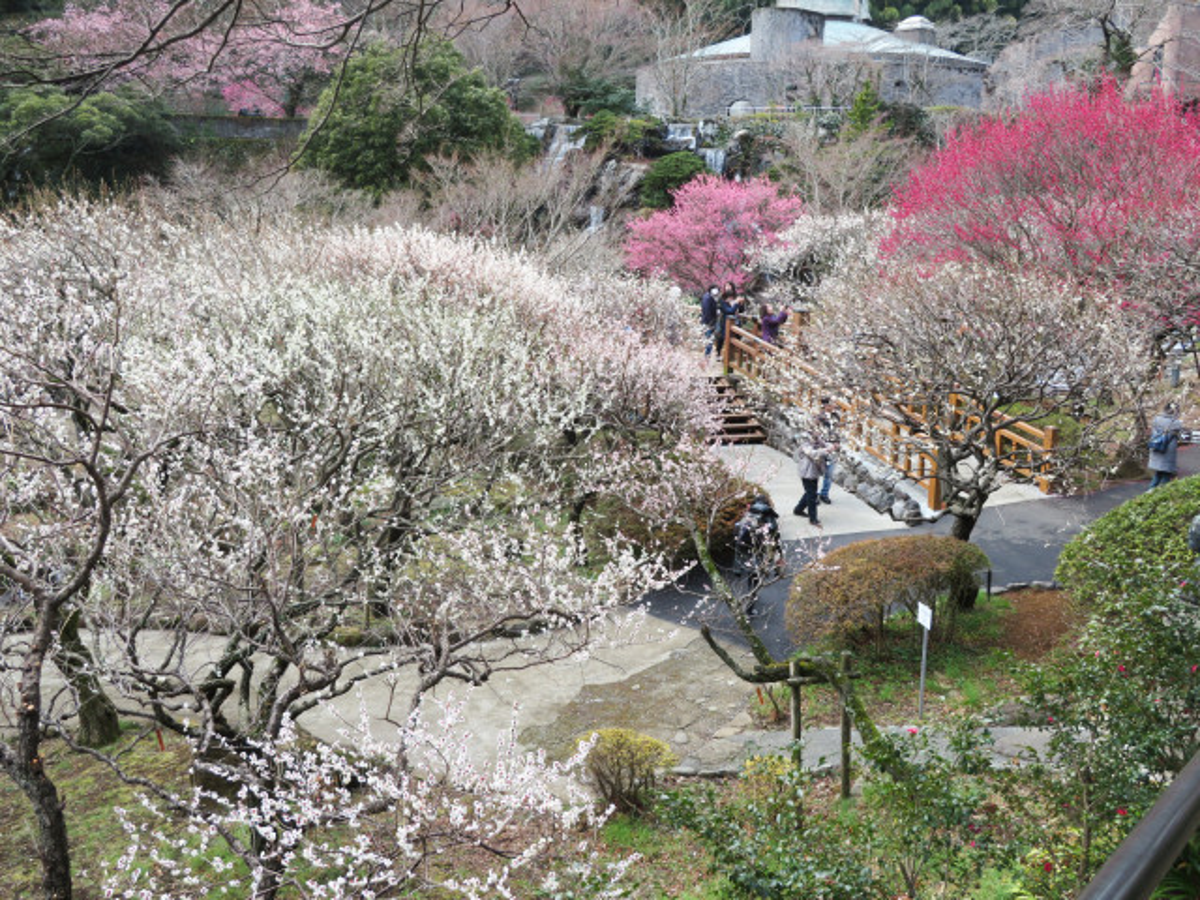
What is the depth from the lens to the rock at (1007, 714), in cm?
817.6
